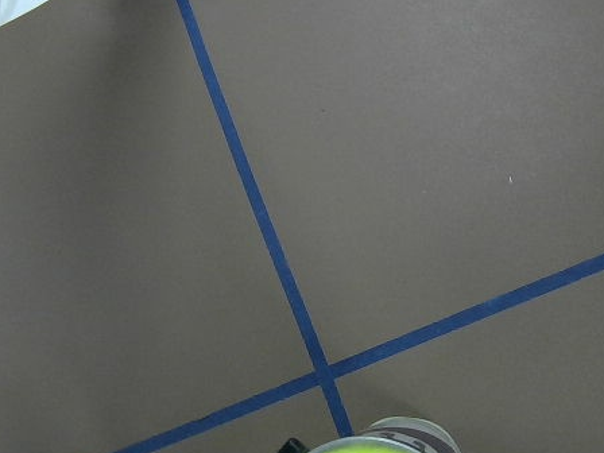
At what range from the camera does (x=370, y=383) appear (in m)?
0.426

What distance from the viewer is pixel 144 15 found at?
1.792 ft

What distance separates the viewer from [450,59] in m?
0.469

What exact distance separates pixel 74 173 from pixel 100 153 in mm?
28

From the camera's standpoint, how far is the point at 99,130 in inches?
20.85

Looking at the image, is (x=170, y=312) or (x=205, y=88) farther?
(x=205, y=88)

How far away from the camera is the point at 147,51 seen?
53.7 centimetres

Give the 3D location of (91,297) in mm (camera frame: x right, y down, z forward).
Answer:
(-167, 56, 493)

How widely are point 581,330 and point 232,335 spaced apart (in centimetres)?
24.1

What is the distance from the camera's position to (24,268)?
0.515 meters

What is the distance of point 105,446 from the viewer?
461 mm

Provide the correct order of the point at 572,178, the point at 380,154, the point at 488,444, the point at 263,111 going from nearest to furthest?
the point at 488,444, the point at 572,178, the point at 380,154, the point at 263,111

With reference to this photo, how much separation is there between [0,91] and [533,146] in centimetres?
45.6

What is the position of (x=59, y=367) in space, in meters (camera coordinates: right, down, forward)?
(-0.189, 0.110, 0.485)

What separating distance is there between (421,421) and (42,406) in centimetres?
29.0

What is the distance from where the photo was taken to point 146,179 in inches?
19.96

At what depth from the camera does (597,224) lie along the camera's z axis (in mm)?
415

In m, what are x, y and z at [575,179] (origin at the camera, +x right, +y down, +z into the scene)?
(0.188, -0.032, 0.426)

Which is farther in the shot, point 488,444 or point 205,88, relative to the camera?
point 205,88

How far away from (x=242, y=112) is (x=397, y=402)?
0.253m

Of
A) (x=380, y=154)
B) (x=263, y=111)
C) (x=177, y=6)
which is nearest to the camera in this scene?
(x=380, y=154)

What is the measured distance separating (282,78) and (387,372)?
9.55 inches

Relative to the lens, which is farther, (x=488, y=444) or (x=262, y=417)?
(x=262, y=417)
